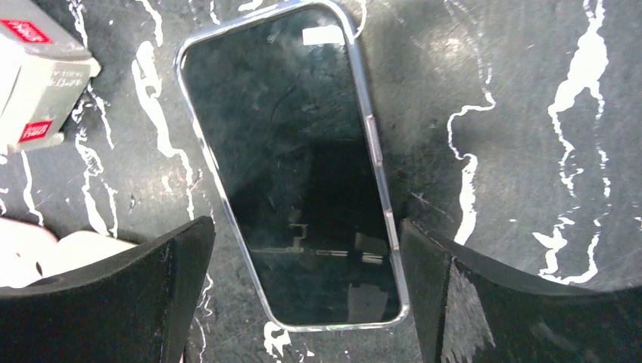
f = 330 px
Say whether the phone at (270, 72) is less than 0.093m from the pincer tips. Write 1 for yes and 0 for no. 1
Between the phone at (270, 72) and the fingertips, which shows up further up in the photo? the phone at (270, 72)
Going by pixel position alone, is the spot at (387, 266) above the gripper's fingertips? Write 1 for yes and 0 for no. 0
